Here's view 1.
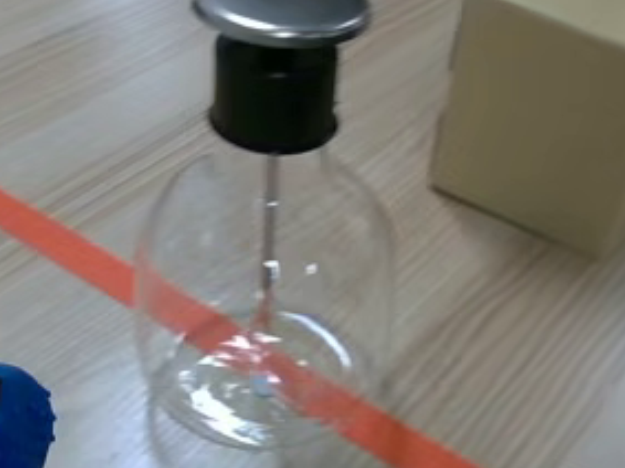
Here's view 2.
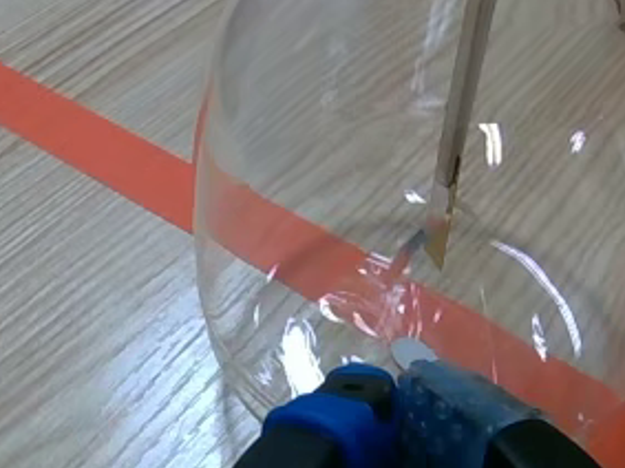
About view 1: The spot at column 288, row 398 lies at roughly 30 cm from the camera.
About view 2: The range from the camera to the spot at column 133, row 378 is 19 cm.
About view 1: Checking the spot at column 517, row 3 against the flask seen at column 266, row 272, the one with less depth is the flask seen at column 266, row 272.
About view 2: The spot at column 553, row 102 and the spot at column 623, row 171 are 2 cm apart.
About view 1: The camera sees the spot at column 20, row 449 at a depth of 10 cm.
